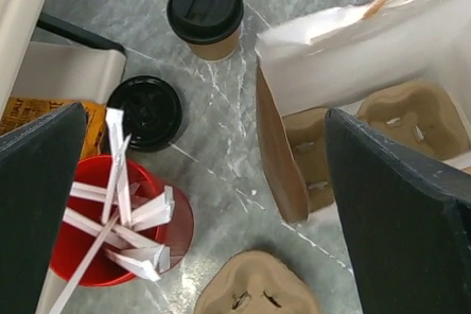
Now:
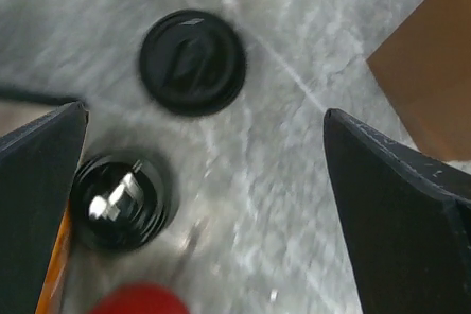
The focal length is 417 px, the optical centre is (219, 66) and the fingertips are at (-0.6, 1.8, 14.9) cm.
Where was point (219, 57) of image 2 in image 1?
[224, 2]
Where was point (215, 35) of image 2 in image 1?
out of view
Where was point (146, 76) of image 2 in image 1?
[172, 11]
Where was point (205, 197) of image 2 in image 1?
[207, 120]
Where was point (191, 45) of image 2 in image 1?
out of view
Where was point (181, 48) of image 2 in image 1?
out of view
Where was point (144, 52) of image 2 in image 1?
out of view
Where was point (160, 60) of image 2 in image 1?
[184, 2]
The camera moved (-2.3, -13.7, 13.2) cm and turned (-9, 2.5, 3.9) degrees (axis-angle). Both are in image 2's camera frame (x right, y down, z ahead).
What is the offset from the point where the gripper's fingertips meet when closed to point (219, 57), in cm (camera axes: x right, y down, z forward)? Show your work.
Same point in image 1: (224, 2)
Lens distortion: small
With the camera's turn undone = (224, 2) rotated by (9, -2.5, -3.9) degrees = (199, -67)
Parallax in y = -67 − 57 = -124 px
Pixels from centre = -67 − 66 = -133 px
Depth = (focal length × move down − pixels from centre × move ahead) ÷ parallax = (417 × (-13.7) − (-133) × 13.2) ÷ (-124) = (-5712.9 − (-1755.6)) ÷ (-124) = -3957.3 ÷ (-124) = 31.9 cm
Right of the camera = (x − centre x) × depth ÷ focal length = (219 − 219) × 31.9 ÷ 417 = 0.0 cm
Down from the camera = (y − centre y) × depth ÷ focal length = (57 − 66) × 31.9 ÷ 417 = -0.7 cm
From the fingertips = (right, down, depth) − fingertips = (0.0, -0.7, 31.9) − (-0.6, 1.8, 14.9) = (0.6, -2.5, 17.0) cm
Between the fingers? no
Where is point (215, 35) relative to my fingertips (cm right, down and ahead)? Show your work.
Same point in image 1: out of view, so can't triangulate
Depth by eye ≈ 32.2 cm
Right of the camera = (x − centre x) × depth ÷ focal length = (215 − 219) × 32.2 ÷ 417 = -0.3 cm
Down from the camera = (y − centre y) × depth ÷ focal length = (35 − 66) × 32.2 ÷ 417 = -2.4 cm
From the fingertips = (right, down, depth) − fingertips = (-0.3, -2.4, 32.2) − (-0.6, 1.8, 14.9) = (0.3, -4.2, 17.3) cm
Between the fingers? no
